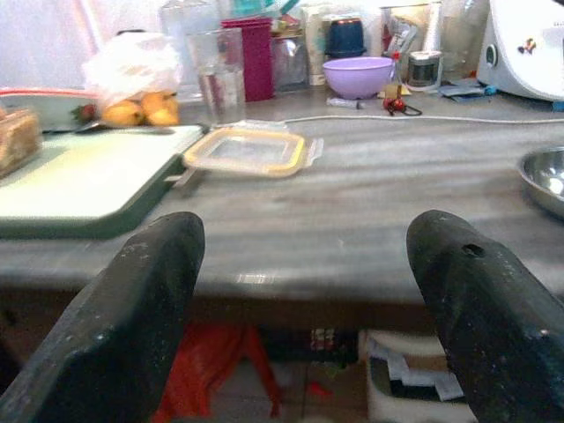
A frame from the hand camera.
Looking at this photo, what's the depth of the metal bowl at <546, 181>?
31.0 centimetres.
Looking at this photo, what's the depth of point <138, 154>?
45.3 centimetres.
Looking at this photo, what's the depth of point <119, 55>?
57.3 centimetres.
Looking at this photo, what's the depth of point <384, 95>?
67.1 centimetres.
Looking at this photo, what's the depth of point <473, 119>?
52.8 centimetres.
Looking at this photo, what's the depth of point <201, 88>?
55.0 centimetres.
